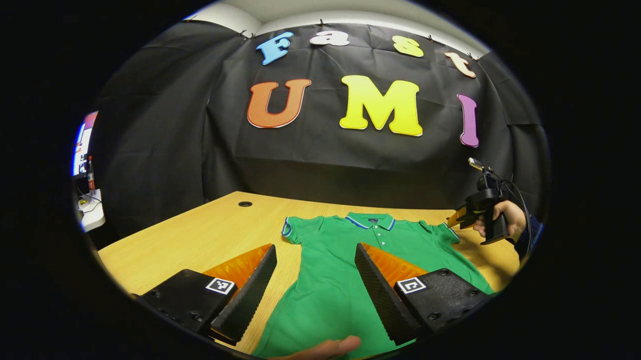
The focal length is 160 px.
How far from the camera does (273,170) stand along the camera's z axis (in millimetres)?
645

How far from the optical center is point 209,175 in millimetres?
683

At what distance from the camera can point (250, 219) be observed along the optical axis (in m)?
0.413

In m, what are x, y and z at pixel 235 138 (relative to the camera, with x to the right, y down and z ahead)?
(-0.388, -0.218, 0.644)

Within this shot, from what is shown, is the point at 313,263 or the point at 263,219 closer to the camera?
the point at 313,263

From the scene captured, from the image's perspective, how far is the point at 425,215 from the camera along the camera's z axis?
508 mm

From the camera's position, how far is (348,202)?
0.635 m

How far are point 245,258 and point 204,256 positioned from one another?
21.4 centimetres

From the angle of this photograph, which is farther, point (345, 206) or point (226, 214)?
point (345, 206)

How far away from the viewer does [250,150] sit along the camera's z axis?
2.111 ft

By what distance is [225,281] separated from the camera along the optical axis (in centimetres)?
6.2

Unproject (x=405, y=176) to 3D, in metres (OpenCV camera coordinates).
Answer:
(0.335, -0.016, 0.569)

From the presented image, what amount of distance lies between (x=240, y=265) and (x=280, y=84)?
795mm

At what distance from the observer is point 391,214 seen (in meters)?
0.538

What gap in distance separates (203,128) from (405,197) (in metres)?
1.018

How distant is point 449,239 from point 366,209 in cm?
34.6

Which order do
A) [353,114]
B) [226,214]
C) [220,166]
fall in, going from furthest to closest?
[220,166] → [353,114] → [226,214]

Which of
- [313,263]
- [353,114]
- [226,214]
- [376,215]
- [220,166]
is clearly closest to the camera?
[313,263]

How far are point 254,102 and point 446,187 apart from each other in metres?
0.970

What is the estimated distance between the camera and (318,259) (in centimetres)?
26.8

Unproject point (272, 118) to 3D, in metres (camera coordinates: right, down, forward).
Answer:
(-0.207, -0.305, 0.628)

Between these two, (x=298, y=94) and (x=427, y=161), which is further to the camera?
(x=298, y=94)

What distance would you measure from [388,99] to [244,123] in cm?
63.9
